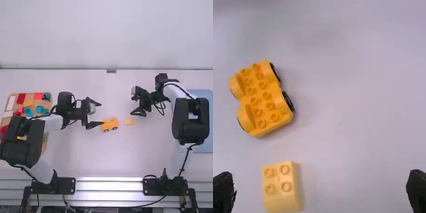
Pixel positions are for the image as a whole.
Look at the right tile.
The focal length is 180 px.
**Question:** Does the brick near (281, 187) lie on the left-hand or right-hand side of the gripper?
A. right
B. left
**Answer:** B

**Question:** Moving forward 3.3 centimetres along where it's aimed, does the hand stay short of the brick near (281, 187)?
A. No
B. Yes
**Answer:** B

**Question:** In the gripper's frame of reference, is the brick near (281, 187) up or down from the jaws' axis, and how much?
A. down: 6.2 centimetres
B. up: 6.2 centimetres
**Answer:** A

